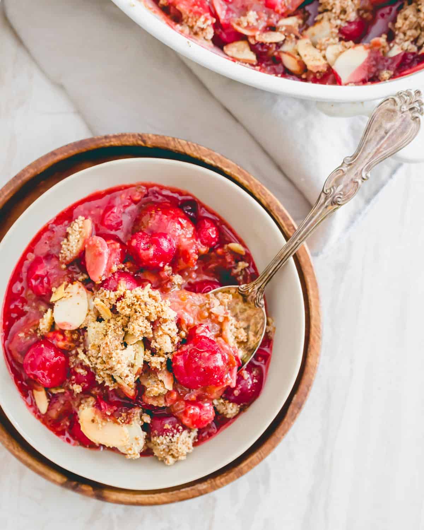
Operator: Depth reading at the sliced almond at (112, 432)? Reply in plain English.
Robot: Along the camera's viewing axis, the sliced almond at (112, 432) is 32.7 centimeters out.
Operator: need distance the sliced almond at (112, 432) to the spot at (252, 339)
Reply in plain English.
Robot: Straight-line distance, the sliced almond at (112, 432) to the spot at (252, 339): 7.1 centimeters.
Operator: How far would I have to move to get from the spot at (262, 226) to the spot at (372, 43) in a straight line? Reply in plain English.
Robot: Taking depth into account, the spot at (262, 226) and the spot at (372, 43) are 10.4 centimeters apart.
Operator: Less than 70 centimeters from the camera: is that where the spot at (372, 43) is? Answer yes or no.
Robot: Yes
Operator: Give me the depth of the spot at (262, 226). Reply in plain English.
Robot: From the viewpoint of this photo, the spot at (262, 226) is 33.1 centimeters away.
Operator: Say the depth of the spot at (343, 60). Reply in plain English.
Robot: By my estimate, the spot at (343, 60) is 35.5 centimeters from the camera.
